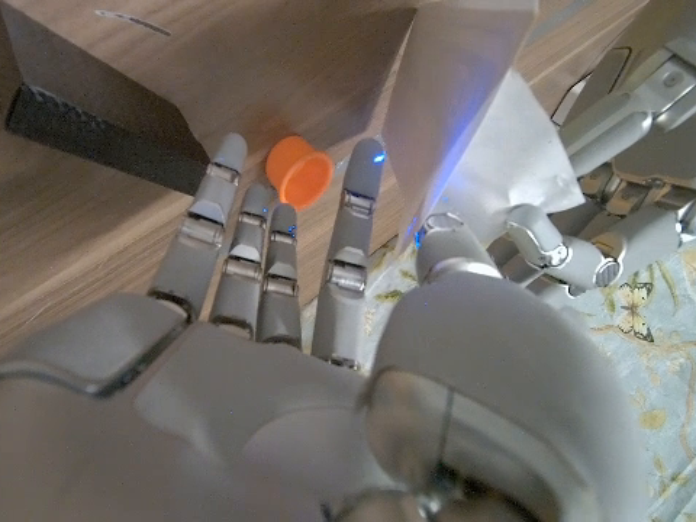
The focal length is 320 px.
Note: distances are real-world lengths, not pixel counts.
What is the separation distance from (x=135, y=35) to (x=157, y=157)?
2.80 inches

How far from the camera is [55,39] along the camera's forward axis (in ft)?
0.465

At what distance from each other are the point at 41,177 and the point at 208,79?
4.70 inches

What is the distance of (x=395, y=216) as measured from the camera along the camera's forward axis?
1.896 ft

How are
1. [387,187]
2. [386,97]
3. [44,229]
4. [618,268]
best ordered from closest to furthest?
[618,268], [44,229], [386,97], [387,187]

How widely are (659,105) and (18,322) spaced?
394 millimetres

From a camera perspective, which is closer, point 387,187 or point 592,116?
point 592,116

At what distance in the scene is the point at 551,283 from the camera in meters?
0.197

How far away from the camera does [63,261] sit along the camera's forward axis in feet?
0.721

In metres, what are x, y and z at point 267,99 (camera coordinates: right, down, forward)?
(-0.065, -0.118, 0.254)

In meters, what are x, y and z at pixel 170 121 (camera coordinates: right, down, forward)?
(-0.106, -0.076, 0.182)

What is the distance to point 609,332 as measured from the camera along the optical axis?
52.0cm

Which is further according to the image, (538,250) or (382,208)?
(382,208)

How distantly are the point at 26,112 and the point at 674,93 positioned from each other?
0.235 m

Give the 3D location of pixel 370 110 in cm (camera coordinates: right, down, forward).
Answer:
(2.1, -14.5, 34.9)

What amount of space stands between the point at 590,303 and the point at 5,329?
0.701 m

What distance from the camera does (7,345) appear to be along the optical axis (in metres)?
0.231

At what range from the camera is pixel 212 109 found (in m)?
0.228

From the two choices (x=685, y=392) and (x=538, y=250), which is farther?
(x=685, y=392)

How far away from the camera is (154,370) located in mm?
57

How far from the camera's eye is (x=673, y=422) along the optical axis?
48.4 cm

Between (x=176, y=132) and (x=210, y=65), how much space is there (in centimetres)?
5.9

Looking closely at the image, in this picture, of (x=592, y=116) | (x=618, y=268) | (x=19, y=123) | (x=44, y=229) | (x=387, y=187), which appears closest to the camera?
(x=19, y=123)
